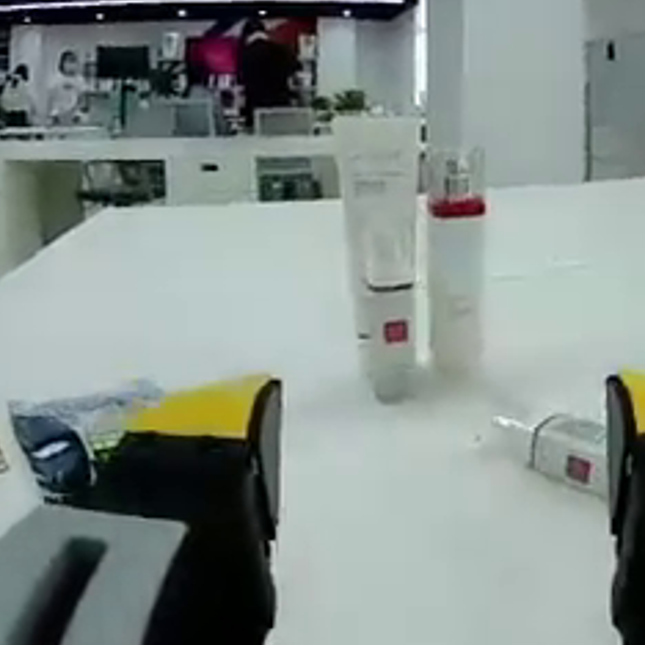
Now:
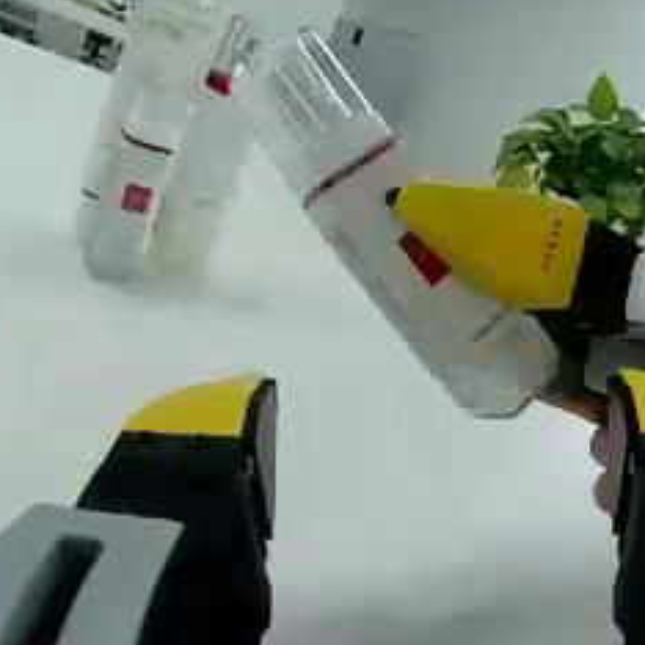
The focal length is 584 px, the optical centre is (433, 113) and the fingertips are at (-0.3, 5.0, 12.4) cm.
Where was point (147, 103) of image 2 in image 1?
[378, 253]
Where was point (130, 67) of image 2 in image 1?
[353, 228]
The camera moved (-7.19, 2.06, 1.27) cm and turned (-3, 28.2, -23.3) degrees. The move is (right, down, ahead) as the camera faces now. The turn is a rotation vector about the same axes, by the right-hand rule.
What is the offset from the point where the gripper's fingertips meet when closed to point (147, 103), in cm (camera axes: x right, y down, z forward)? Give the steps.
In image 1: (378, 253)
Lens distortion: too large to triangulate
Depth ≈ 28.7 cm
Right of the camera ≈ -15.4 cm
Down from the camera ≈ -0.5 cm
Offset = (right, down, depth) - fingertips = (-15.4, -0.5, 28.7) - (-0.3, 5.0, 12.4) = (-15.1, -5.5, 16.3) cm
Would the fingertips close on that exact spot? no
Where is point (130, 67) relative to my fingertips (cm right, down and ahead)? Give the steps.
In image 1: (353, 228)
Lens distortion: too large to triangulate
Depth ≈ 29.1 cm
Right of the camera ≈ -16.7 cm
Down from the camera ≈ -2.5 cm
Offset = (right, down, depth) - fingertips = (-16.7, -2.5, 29.1) - (-0.3, 5.0, 12.4) = (-16.4, -7.5, 16.7) cm
Would the fingertips close on that exact spot? no
